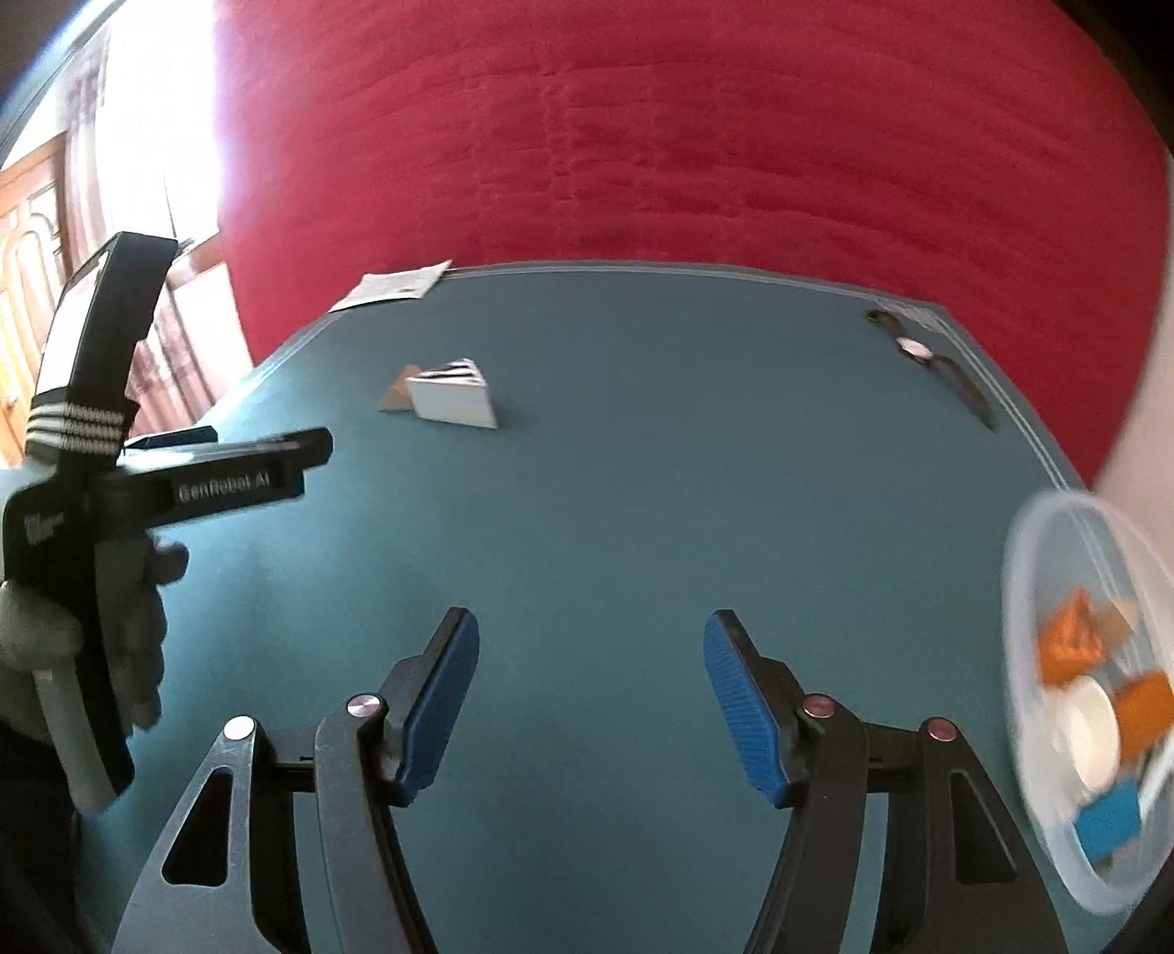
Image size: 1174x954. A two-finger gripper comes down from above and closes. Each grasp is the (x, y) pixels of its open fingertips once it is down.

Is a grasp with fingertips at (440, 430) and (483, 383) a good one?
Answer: Yes

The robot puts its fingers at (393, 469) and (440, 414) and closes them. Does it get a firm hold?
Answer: No

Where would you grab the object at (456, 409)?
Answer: [[440, 440], [496, 378]]

